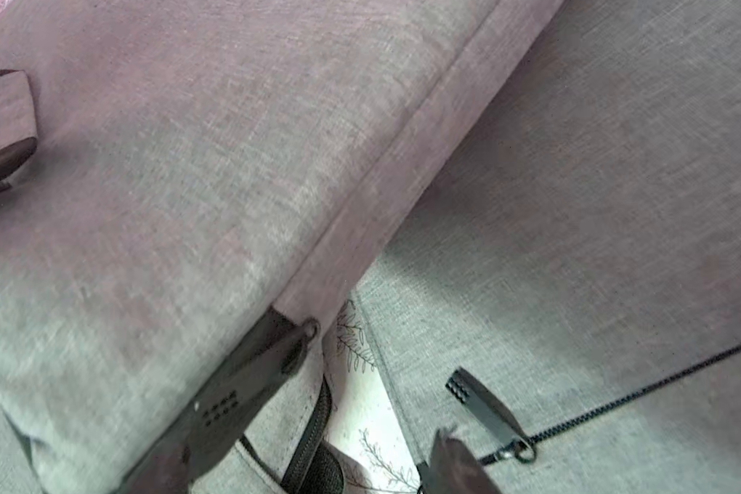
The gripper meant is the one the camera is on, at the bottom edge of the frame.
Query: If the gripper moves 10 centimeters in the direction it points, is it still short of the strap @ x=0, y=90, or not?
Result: yes
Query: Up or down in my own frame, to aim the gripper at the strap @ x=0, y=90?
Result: up
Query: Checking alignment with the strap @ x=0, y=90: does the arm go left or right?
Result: left
